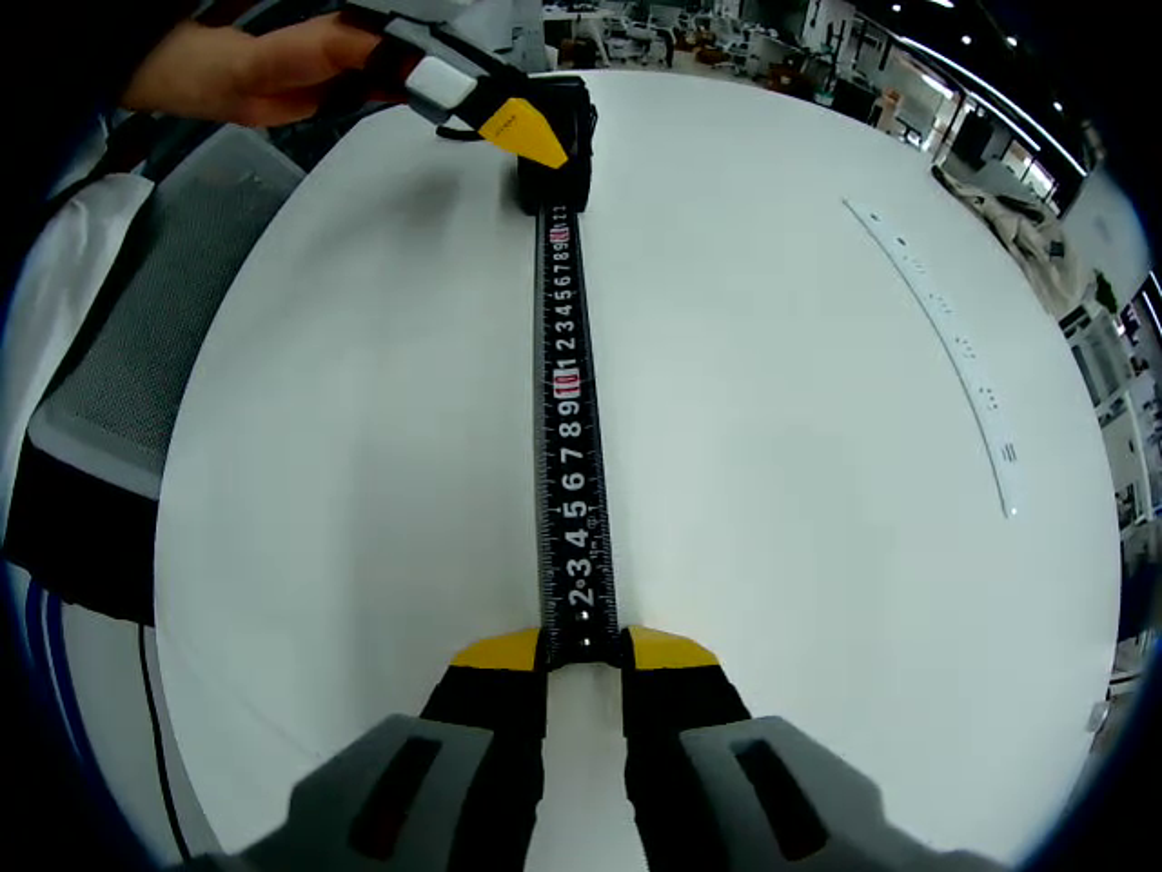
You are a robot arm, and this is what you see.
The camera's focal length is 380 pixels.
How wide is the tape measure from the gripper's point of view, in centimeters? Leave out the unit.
2.2
